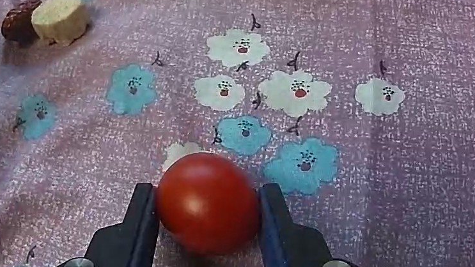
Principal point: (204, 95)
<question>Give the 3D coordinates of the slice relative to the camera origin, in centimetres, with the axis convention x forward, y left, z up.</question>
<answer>18.0, 7.0, 3.6</answer>
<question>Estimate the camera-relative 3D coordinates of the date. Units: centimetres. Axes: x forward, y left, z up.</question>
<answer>18.9, 9.7, 3.8</answer>
